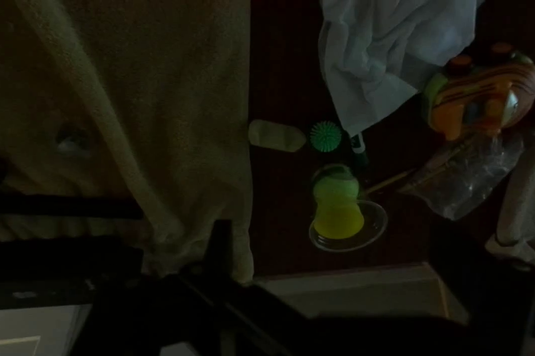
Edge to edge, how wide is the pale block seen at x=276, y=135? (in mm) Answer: about 33 millimetres
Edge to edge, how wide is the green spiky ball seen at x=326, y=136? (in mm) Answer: about 39 millimetres
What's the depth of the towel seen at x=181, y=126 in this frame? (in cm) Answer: about 43.3 centimetres
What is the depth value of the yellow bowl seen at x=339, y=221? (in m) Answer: about 0.452 metres
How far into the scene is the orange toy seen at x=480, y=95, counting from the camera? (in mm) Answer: about 397 millimetres
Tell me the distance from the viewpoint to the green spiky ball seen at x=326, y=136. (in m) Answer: about 0.450 metres
